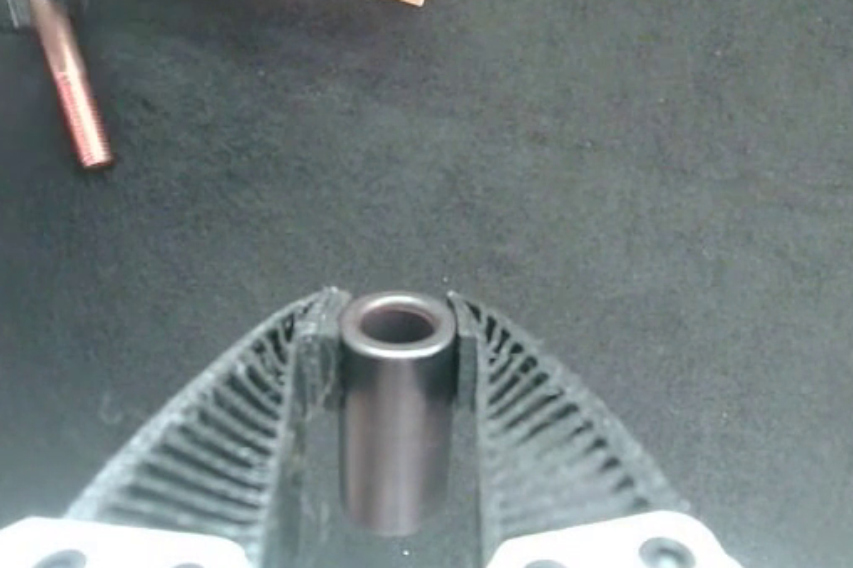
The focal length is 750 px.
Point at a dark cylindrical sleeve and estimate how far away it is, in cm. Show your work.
Location: (391, 424)
Endpoints: (398, 292), (401, 535)
Size in pixels = sqrt((401 - 398)^2 + (535 - 292)^2) = 243 px
Actual size ≈ 4.2 cm
Distance = focal length * actual size / size in pixels = 750 * 4.2 / 243 = 13.0 cm
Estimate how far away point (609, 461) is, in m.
0.092
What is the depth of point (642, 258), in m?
0.236
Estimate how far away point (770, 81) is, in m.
0.245
